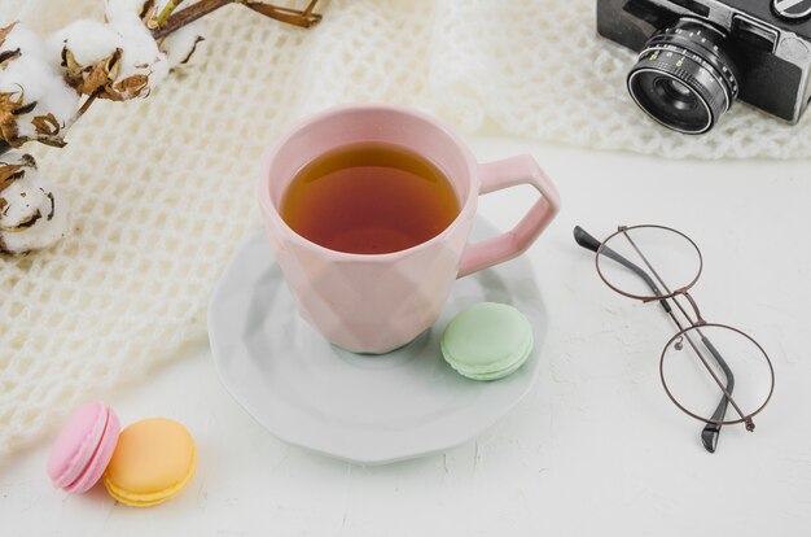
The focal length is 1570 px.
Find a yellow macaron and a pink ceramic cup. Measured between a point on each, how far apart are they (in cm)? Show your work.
Yellow macaron: pixel (150, 462), depth ≈ 69.1 cm
Pink ceramic cup: pixel (407, 274), depth ≈ 65.9 cm
Offset in the image plane ≈ 14.0 cm
Depth offset = 69.1 − 65.9 = 3.2 cm
Straight-line distance = √(offset in the image plane² + depth offset²) = √(14.0² + 3.2²) = 14.4 cm
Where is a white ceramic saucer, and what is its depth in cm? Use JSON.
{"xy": [354, 381], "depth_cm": 70.6}
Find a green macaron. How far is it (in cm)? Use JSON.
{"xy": [487, 341], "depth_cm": 69.6}
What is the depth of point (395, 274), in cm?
65.5
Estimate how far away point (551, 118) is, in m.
0.83
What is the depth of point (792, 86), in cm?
79.4
